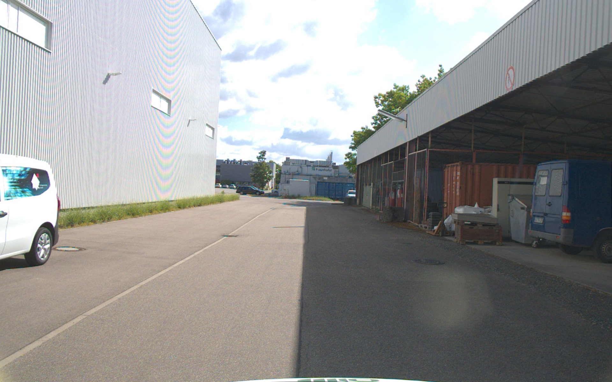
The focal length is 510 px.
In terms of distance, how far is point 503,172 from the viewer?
19327 millimetres

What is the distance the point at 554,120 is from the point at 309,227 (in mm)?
13405

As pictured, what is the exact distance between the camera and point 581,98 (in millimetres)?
19714

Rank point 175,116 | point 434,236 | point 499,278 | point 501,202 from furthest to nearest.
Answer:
point 175,116
point 434,236
point 501,202
point 499,278

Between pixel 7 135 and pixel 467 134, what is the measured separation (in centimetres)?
2599

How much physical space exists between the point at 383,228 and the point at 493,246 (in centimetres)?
630

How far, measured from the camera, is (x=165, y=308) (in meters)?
6.49

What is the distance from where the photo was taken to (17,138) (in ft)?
54.2

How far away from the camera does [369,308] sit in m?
6.73

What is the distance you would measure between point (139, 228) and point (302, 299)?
11.0 m

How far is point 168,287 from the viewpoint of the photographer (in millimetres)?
7901

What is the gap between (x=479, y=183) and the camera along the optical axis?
1936 cm

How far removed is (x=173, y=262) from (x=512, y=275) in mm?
6663

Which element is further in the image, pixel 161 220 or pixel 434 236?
pixel 161 220

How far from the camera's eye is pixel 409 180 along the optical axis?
83.3ft

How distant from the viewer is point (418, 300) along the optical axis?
23.4 ft

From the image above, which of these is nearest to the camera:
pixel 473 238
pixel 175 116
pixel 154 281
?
pixel 154 281

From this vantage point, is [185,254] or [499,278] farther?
[185,254]

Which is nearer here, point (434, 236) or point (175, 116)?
point (434, 236)

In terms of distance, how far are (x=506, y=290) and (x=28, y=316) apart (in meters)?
6.70

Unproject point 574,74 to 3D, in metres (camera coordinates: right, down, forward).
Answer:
(8.50, -3.50, 16.58)

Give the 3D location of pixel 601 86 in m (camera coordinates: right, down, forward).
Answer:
(9.96, -3.33, 17.68)

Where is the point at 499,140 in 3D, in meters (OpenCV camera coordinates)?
(12.41, -2.98, 33.87)
